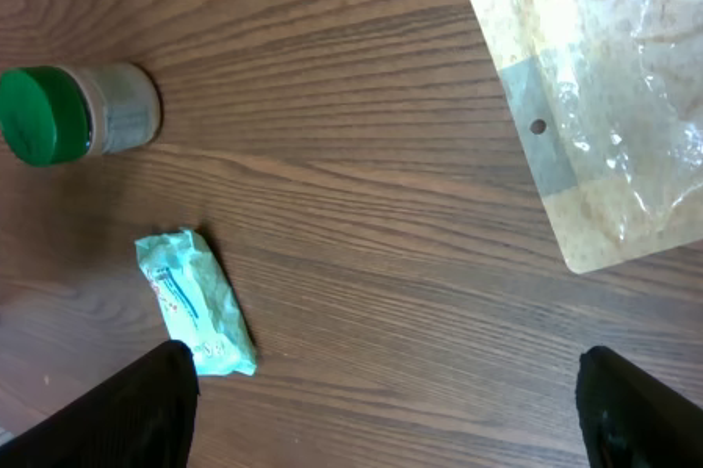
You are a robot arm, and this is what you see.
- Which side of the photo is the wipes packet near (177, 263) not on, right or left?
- Right.
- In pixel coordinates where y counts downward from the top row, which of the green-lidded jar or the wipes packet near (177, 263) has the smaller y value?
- The green-lidded jar.
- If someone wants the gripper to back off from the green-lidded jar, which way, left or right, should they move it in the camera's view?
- Right.
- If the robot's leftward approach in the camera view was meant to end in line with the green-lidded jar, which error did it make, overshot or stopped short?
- Stopped short.
